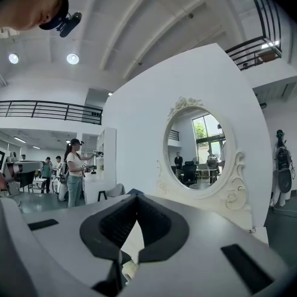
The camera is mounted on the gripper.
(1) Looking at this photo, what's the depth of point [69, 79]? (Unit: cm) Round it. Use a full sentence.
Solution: The camera is separated from point [69, 79] by 221 cm.
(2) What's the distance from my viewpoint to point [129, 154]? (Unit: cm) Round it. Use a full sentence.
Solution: Point [129, 154] is at a depth of 123 cm.
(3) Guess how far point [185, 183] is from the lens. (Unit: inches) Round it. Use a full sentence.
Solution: Relative to the camera, point [185, 183] sits at a depth of 25 in.
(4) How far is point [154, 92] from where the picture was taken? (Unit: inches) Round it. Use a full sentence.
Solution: Point [154, 92] sits 34 in from the camera.
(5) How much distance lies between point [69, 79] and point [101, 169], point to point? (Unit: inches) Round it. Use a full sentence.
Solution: distance from point [69, 79] to point [101, 169] is roughly 148 in
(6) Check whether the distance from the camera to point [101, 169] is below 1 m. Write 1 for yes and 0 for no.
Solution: 0
